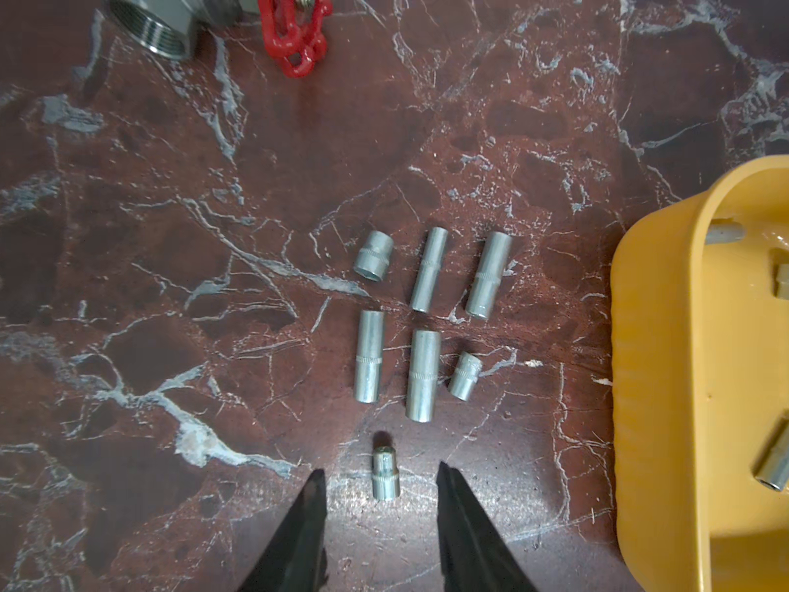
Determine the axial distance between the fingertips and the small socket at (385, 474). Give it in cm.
6.3 centimeters.
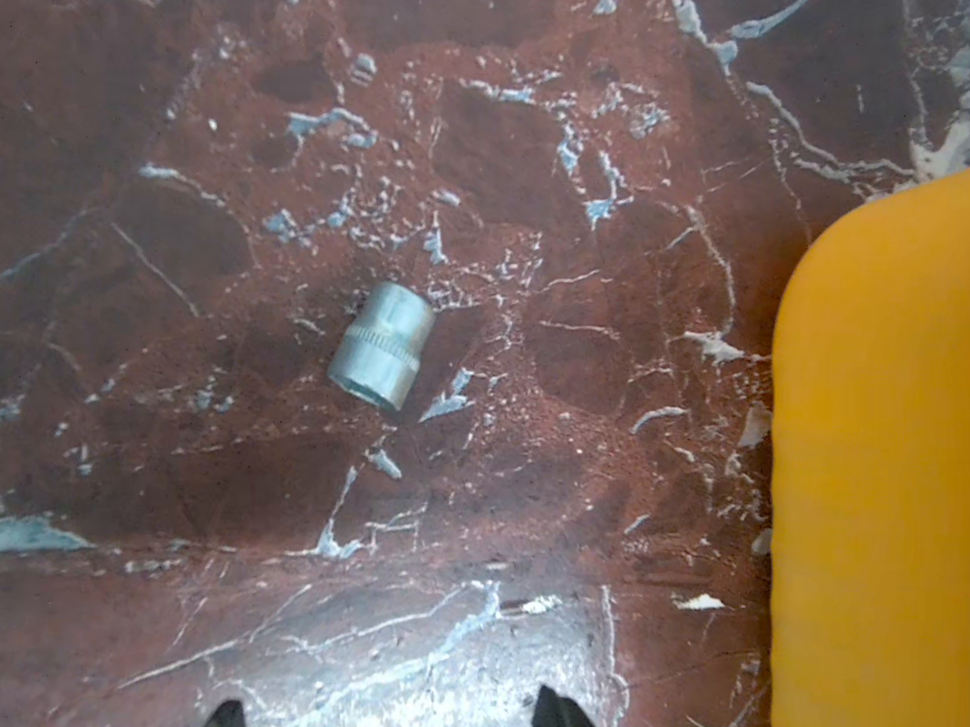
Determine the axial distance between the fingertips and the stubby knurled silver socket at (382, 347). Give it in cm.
5.6 centimeters.
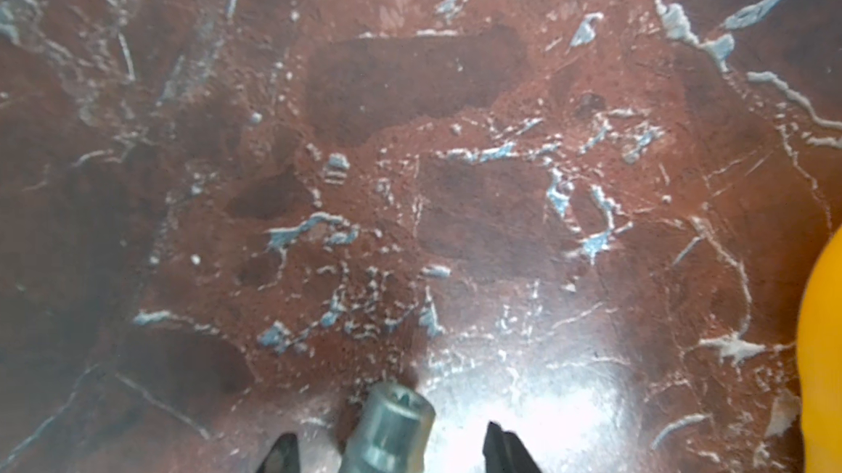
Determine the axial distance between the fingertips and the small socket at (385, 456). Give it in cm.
0.6 centimeters.
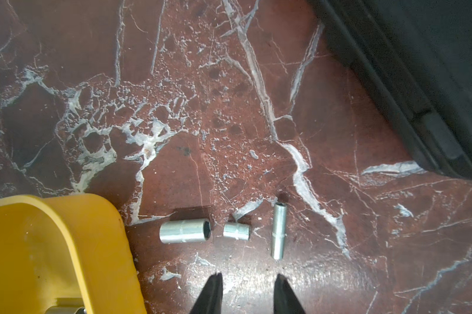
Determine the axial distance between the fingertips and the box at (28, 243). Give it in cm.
11.5 centimeters.
